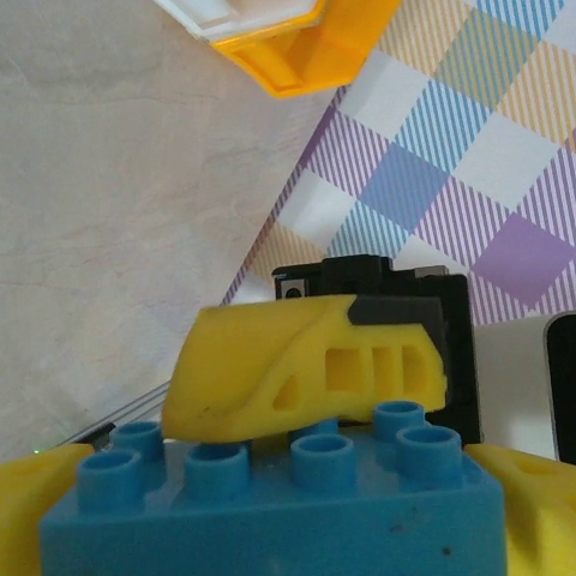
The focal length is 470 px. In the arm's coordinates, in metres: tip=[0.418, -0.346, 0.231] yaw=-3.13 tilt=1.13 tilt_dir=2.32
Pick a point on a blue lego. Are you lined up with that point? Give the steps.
Blue lego: pixel (282, 522)
Where the gripper would land if it went straight down: left of the image
Offset right in the image ≈ -0.006 m (measured in the arm's xy plane; from this camera angle, the point appears right of the landing spot)
Offset up in the image ≈ 0.030 m
Image right, in the arm's axes = (cos(yaw), sin(yaw)) = (cos(-3.13), sin(-3.13)) = (-1.000, -0.012)
Image up, in the arm's axes = (-sin(yaw), cos(yaw)) = (0.012, -1.000)
Move = offset right × image right + offset up × image up = -0.006 × (-1.000, -0.012) + 0.030 × (0.012, -1.000) = (0.006, -0.030) m
Target = tip + move = (0.418, -0.346) + (0.006, -0.030) = (0.424, -0.376) m
Distance to move = √(0.006² + (-0.030)²) = 0.031 m
Lined up (within 0.02 m)? 0.031 ≥ 0.02, so no
